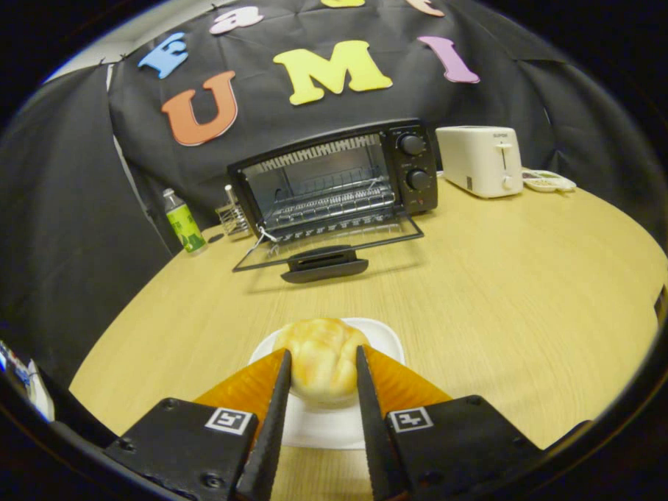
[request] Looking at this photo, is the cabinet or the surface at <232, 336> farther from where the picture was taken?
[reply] not in frame
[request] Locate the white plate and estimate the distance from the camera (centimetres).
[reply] <388, 341>, 18.8 cm
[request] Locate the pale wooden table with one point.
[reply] <509, 282>
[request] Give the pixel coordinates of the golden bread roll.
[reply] <321, 360>
